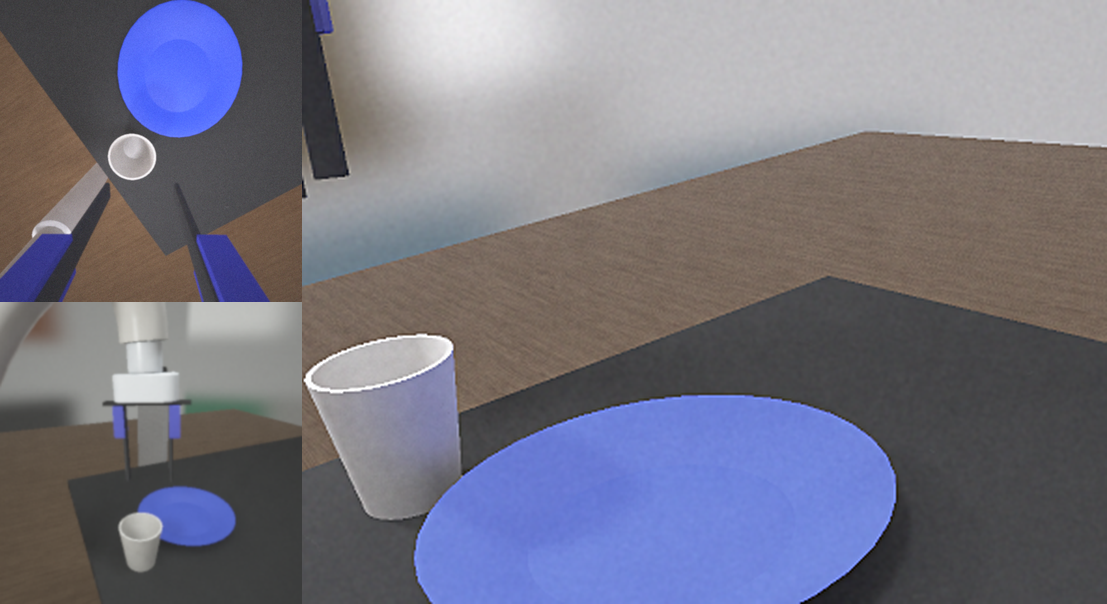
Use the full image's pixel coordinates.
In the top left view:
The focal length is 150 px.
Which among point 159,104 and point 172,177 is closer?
point 159,104

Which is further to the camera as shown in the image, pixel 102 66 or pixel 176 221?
pixel 176 221

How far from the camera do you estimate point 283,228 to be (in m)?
1.526

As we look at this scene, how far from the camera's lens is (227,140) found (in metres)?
0.339

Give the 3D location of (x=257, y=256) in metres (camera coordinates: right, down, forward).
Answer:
(1.115, 1.104, 1.595)

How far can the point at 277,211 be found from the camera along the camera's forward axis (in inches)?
58.01

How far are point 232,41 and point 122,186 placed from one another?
1.177 feet

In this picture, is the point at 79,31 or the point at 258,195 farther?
the point at 258,195

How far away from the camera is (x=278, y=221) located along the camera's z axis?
1500 mm

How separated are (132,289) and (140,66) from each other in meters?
2.109

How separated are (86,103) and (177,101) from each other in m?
0.184

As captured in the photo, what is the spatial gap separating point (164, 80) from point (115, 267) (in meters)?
1.840

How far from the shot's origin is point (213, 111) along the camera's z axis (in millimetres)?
307

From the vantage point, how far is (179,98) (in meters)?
0.310

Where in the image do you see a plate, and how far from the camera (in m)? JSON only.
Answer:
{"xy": [179, 69], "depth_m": 0.297}

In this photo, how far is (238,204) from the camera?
379 mm

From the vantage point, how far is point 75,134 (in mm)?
1214

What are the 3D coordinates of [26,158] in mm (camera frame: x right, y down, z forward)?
(-1011, 63, 1240)

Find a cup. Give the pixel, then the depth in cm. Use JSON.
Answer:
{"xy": [131, 156], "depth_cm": 33.3}
